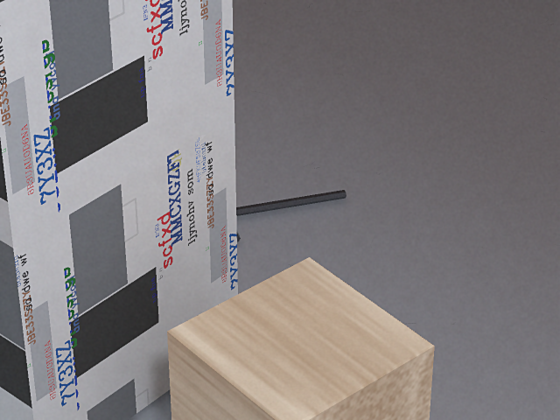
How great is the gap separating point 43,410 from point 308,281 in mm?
91

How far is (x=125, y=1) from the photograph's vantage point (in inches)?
18.28

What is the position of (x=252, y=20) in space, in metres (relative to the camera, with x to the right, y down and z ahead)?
(-0.013, -0.087, 0.764)

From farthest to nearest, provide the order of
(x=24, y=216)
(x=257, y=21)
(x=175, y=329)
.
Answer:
(x=257, y=21), (x=175, y=329), (x=24, y=216)

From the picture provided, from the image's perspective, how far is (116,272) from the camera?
51.1cm

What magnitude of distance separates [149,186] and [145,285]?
0.119 ft

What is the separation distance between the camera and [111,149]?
19.10 inches

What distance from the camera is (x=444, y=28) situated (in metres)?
0.758

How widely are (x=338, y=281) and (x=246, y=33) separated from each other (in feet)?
0.856

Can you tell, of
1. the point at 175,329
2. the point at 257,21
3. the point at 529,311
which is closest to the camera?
the point at 175,329

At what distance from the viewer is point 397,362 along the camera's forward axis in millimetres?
486

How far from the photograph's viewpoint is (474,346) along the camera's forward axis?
1.896ft

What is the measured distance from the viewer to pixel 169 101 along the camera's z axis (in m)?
0.497

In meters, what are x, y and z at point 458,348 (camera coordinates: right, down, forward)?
(0.062, 0.048, 0.577)

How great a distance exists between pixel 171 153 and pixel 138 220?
0.023 meters

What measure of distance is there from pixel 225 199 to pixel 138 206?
0.042 m

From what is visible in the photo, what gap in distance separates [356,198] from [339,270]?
0.154 ft

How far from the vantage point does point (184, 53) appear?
19.43 inches

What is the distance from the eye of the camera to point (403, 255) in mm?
621

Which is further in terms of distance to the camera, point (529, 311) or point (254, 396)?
point (529, 311)

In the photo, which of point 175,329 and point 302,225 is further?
point 302,225

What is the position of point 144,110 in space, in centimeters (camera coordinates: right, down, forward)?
(-4.0, -2.9, 49.0)
